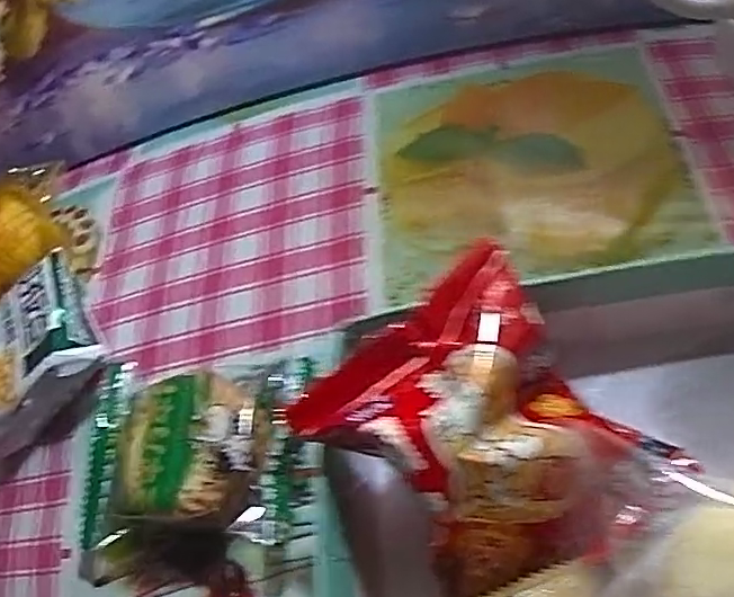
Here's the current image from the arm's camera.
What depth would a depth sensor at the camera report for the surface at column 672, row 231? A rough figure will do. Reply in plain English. Somewhere near 0.21 meters.
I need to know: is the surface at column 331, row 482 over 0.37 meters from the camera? Nope
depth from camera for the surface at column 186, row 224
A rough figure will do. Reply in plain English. The camera is 0.29 meters from the surface at column 186, row 224.
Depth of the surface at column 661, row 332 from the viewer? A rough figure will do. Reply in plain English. About 0.19 meters from the camera.
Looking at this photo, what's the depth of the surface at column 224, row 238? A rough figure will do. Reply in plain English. It's about 0.28 meters away.
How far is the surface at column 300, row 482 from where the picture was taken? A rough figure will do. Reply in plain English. 0.21 meters or so.
